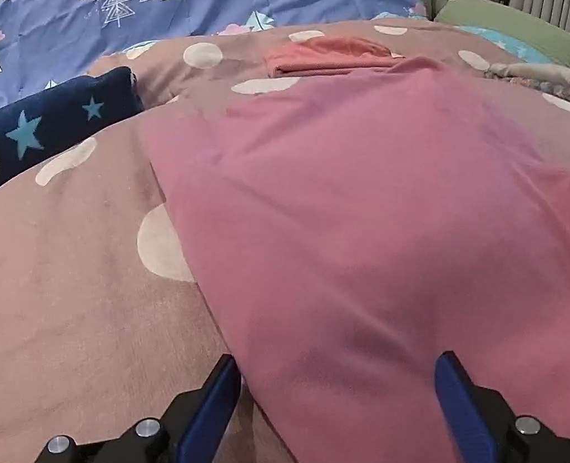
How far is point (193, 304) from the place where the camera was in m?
0.134

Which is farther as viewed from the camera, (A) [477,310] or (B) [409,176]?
(B) [409,176]

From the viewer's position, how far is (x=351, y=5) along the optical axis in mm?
860

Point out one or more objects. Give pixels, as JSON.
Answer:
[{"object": "polka-dot bedspread", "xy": [39, 310]}, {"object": "folded coral garment", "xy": [333, 57]}]

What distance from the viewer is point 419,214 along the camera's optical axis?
5.52 inches

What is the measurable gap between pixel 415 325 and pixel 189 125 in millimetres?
210

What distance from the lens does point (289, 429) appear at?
9.9 centimetres

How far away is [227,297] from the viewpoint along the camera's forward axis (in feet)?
0.422

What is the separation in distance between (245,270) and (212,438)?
0.065 metres

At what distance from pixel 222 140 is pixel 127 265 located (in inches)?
4.01

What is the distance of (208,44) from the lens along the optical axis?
1.752ft

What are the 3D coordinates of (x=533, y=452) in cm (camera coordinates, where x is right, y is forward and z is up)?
(5.4, 4.9, -4.9)

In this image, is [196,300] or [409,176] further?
[409,176]

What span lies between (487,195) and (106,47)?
97.7 cm

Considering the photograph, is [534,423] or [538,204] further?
[538,204]

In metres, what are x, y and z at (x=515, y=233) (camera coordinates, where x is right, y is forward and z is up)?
(0.104, 0.130, 0.001)

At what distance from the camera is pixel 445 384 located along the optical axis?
9.1cm

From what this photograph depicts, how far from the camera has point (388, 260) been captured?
0.415ft
